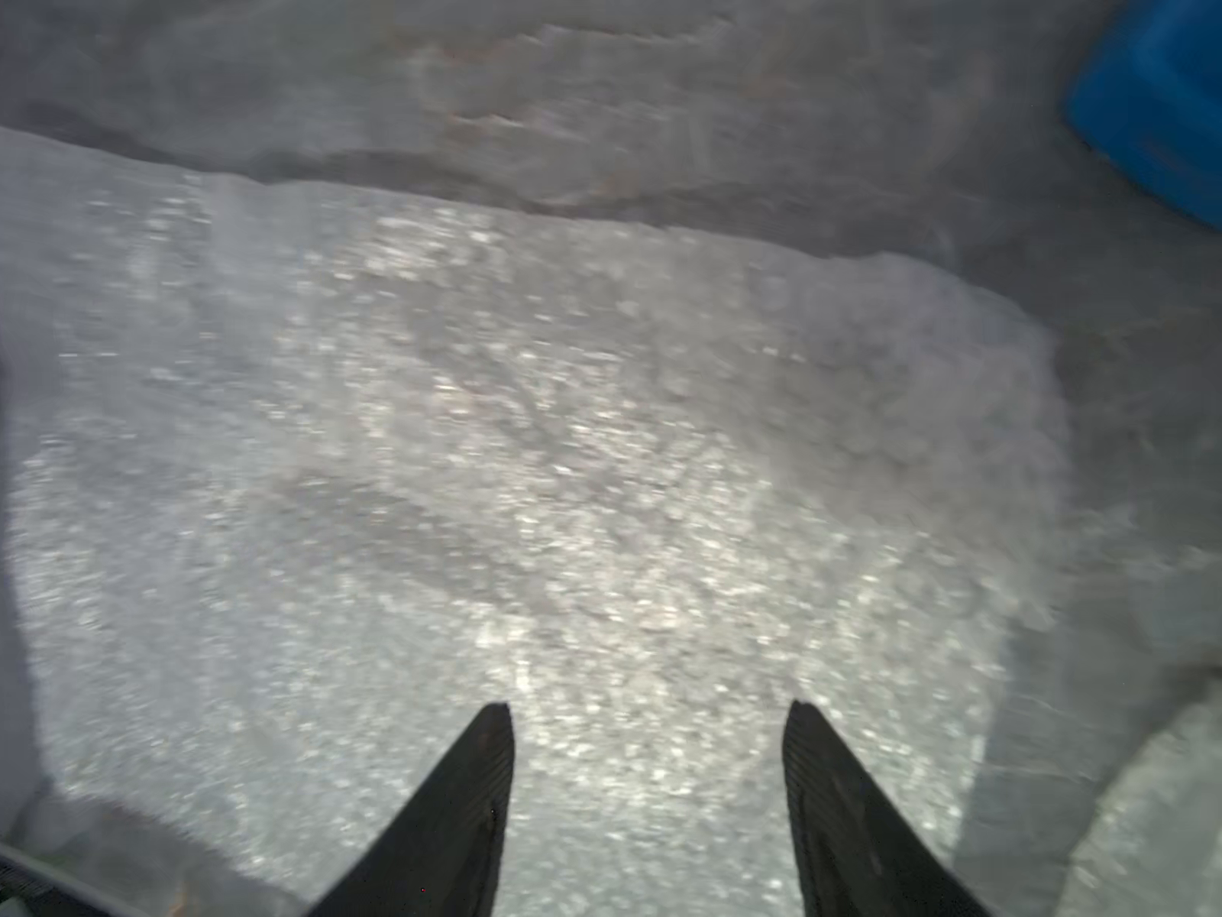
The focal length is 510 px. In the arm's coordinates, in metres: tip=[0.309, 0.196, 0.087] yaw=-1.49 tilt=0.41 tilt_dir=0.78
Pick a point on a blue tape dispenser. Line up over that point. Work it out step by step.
Blue tape dispenser: pixel (1213, 120)
Going straight down, the gripper lands at: (708, 578)
Gap right in the image: about 0.098 m
Gap up in the image: about 0.106 m
Image right, in the arm's axes = (cos(yaw), sin(yaw)) = (cos(-1.49), sin(-1.49)) = (0.081, -0.997)
Image up, in the arm's axes = (-sin(yaw), cos(yaw)) = (0.997, 0.081)
Move = gap right * image right + gap up * image up = 0.098 * (0.081, -0.997) + 0.106 * (0.997, 0.081) = (0.114, -0.089) m
Goal = tip + move = (0.309, 0.196) + (0.114, -0.089) = (0.423, 0.107) m
Length of the move = sqrt(0.114^2 + (-0.089)^2) = 0.145 m
Lined up to begin with (within 0.02 m)? 0.145 >= 0.02, so no
